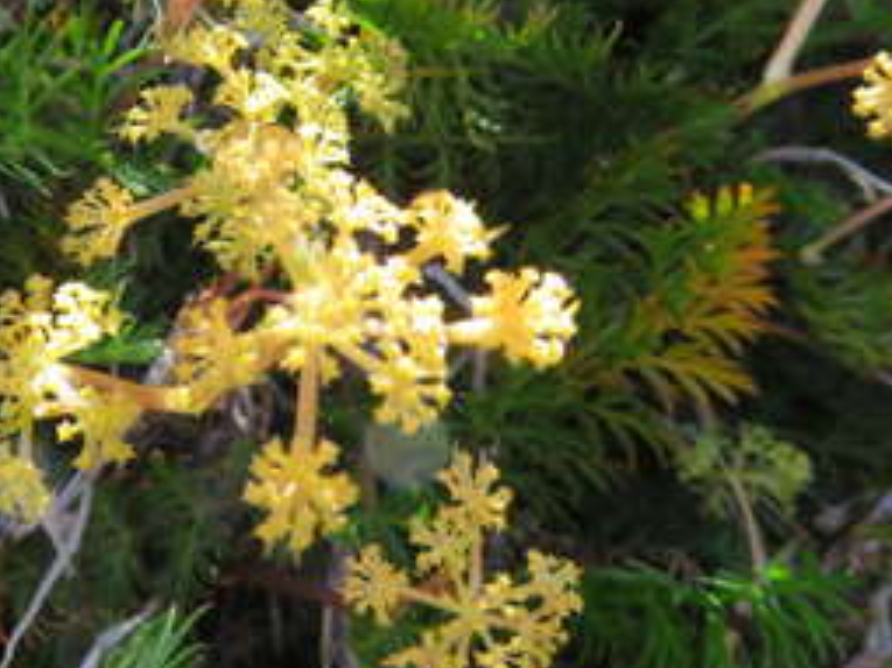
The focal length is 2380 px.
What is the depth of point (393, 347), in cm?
23.6
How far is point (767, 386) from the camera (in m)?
0.348
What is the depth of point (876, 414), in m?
0.344
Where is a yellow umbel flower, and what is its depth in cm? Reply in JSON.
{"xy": [299, 491], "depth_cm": 24.1}
